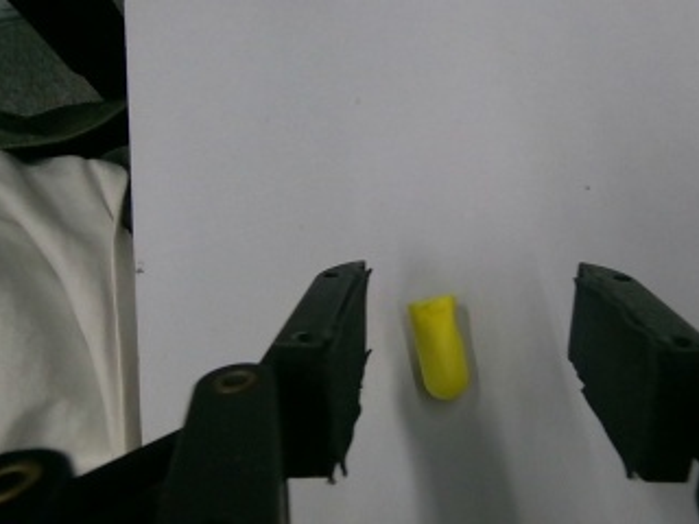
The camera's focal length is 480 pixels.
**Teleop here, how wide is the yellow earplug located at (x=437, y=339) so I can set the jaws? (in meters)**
Approximately 0.011 m

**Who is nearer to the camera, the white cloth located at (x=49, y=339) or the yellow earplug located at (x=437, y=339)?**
The yellow earplug

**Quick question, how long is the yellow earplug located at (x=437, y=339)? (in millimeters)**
Approximately 24 mm

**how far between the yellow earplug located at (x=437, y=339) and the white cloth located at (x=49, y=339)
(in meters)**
Approximately 0.203 m

